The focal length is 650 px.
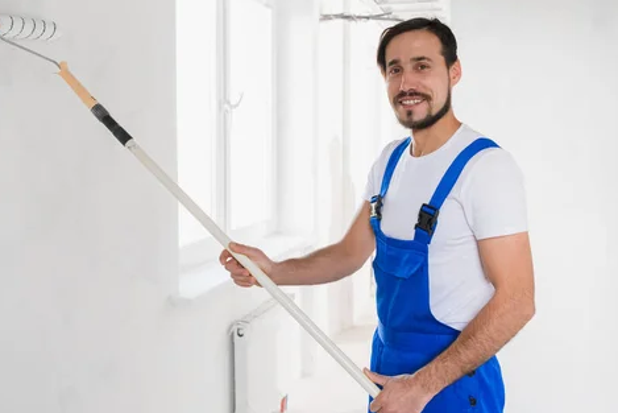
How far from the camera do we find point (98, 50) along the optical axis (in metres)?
1.59

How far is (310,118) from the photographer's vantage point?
3349 millimetres

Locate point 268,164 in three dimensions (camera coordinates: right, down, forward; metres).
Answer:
(-0.21, -0.22, 3.36)

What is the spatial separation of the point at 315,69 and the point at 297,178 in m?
0.58

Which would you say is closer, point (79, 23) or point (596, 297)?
point (79, 23)

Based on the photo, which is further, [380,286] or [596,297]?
[596,297]

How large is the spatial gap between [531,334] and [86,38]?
222cm

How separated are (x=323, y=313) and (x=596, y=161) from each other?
1803 millimetres

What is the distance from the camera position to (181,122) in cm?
248

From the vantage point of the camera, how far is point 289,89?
338 centimetres

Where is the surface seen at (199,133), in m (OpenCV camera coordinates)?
(-0.44, -0.29, 2.60)

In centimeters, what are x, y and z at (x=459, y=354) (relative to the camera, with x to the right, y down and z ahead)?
(30, 30, 133)

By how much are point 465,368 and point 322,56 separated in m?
2.74

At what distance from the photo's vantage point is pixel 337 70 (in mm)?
4198

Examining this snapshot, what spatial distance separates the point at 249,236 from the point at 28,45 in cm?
185

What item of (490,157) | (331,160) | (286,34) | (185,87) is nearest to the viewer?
(490,157)

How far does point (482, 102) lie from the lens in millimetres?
2834

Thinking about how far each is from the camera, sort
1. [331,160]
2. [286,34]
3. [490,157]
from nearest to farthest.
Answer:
[490,157] < [286,34] < [331,160]

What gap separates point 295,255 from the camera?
3.14 m

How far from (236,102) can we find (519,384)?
5.83 feet

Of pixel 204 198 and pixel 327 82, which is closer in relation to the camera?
pixel 204 198

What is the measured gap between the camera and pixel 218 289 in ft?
7.53

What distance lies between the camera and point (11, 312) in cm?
131
